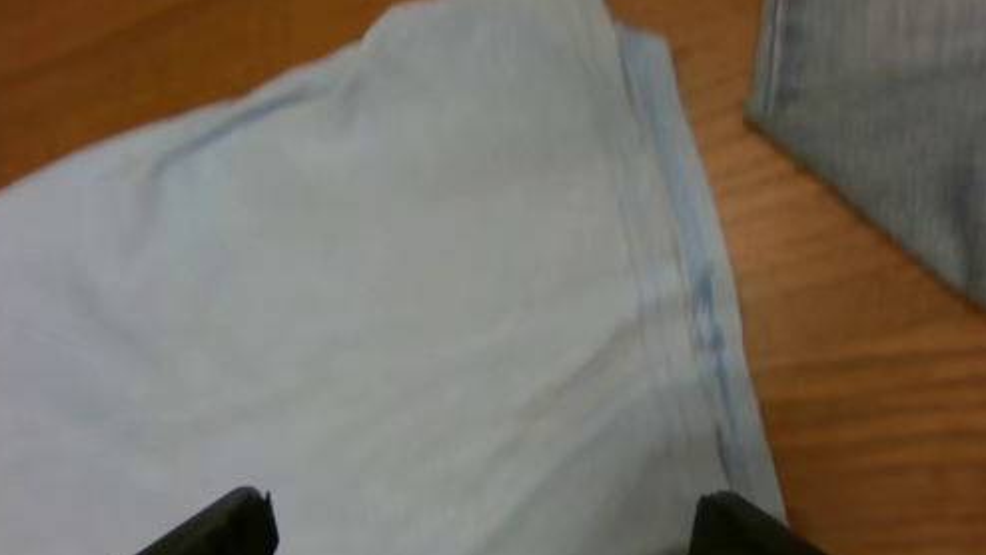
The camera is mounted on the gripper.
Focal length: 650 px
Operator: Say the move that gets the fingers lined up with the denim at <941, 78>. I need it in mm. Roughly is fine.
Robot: right 146 / up 46
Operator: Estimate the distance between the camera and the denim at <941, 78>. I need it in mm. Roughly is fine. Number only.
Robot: 205
